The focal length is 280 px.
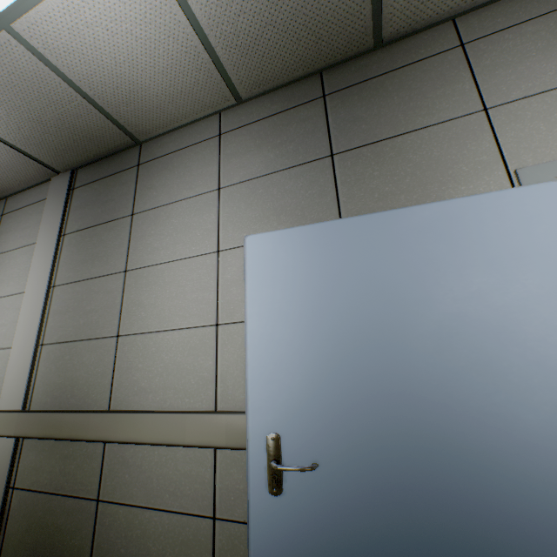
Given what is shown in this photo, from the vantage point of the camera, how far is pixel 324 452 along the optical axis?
44.8 inches

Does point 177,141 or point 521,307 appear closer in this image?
point 521,307

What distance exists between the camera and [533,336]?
1.05m

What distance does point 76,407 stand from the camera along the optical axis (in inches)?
76.2

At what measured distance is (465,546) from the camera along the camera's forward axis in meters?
0.94

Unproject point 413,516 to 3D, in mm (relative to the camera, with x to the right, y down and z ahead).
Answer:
(487, 857, 1003)

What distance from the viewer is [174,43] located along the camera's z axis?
1724 mm

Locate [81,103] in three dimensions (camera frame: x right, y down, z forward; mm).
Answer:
(-1461, -1300, 2064)

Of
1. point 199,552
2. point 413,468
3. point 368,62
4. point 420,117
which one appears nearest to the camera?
point 413,468

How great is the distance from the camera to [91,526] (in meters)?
1.64

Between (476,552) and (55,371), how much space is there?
2.63 m

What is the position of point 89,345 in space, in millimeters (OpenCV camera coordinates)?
(-1394, 490, 2051)

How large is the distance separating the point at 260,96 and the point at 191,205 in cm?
98

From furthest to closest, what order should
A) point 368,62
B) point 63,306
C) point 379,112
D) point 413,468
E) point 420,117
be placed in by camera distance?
1. point 63,306
2. point 368,62
3. point 379,112
4. point 420,117
5. point 413,468

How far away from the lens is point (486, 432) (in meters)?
1.01

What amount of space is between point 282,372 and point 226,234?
1.01 meters

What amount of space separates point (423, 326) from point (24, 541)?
276 cm

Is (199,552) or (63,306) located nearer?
(199,552)

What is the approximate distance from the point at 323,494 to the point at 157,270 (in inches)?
65.2

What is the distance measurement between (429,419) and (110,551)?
1879 mm

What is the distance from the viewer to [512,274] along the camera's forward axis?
3.71 ft

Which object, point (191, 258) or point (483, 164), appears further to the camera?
point (191, 258)

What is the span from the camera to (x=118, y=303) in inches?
80.9
